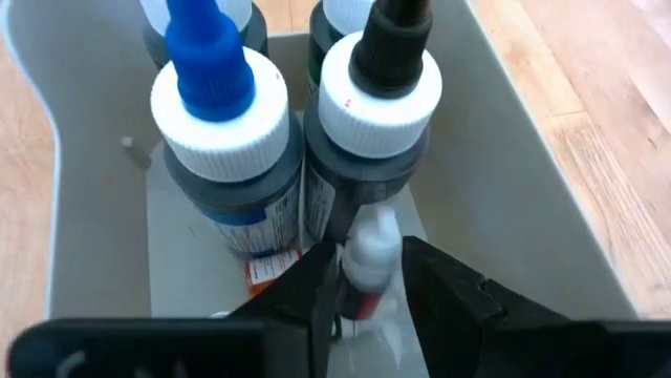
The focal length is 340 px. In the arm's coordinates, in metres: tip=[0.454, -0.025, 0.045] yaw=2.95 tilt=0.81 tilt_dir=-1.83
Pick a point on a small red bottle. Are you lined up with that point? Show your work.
Small red bottle: at (369, 260)
Spot straight below the gripper: (370, 248)
Gap right in the picture ~ -0.001 m
Gap up in the picture ~ -0.005 m
Picture right, in the arm's axes = (cos(yaw), sin(yaw)) = (cos(2.95), sin(2.95)) = (-0.982, 0.190)
Picture up, in the arm's axes = (-sin(yaw), cos(yaw)) = (-0.190, -0.982)
Move = gap right * picture right + gap up * picture up = -0.001 * (-0.982, 0.190) + (-0.005) * (-0.190, -0.982) = (0.002, 0.005) m
Target = tip + move = (0.454, -0.025) + (0.002, 0.005) = (0.456, -0.020) m
Length of the move = sqrt(0.002**2 + 0.005**2) = 0.005 m
Lined up (within 0.02 m)? 0.005 < 0.02, so yes
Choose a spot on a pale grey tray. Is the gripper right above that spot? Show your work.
Pale grey tray: at (503, 158)
Spot straight below the gripper: (370, 248)
Gap right in the picture ~ 0.044 m
Gap up in the picture ~ 0.028 m
Picture right, in the arm's axes = (cos(yaw), sin(yaw)) = (cos(2.95), sin(2.95)) = (-0.982, 0.190)
Picture up, in the arm's axes = (-sin(yaw), cos(yaw)) = (-0.190, -0.982)
Move = gap right * picture right + gap up * picture up = 0.044 * (-0.982, 0.190) + 0.028 * (-0.190, -0.982) = (-0.049, -0.019) m
Target = tip + move = (0.454, -0.025) + (-0.049, -0.019) = (0.405, -0.044) m
Length of the move = sqrt((-0.049)**2 + (-0.019)**2) = 0.053 m
Lined up (within 0.02 m)? 0.053 >= 0.02, so no
